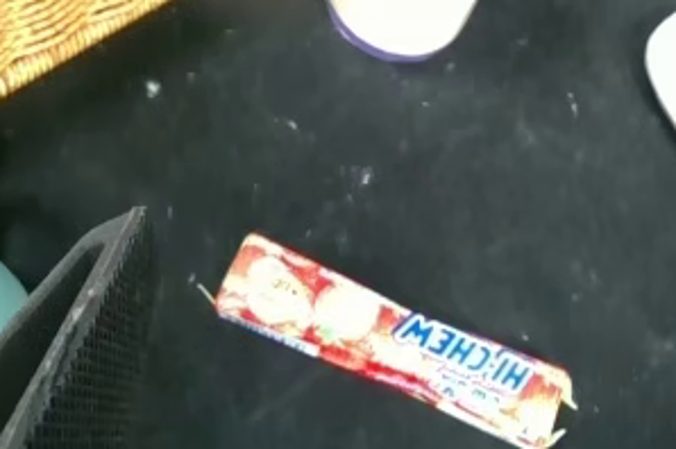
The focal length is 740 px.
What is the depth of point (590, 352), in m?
0.283
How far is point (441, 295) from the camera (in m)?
0.280
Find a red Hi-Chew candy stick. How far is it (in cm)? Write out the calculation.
Location: (395, 341)
Edge pixels: (227, 270), (557, 416)
Span in the image = √((557 − 227)² + (416 − 270)²) = 361 px
True span ≈ 12.5 cm
Depth = focal length × true span / span in the image = 740 × 12.5 / 361 = 25.6 cm
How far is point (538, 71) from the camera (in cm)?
32.1
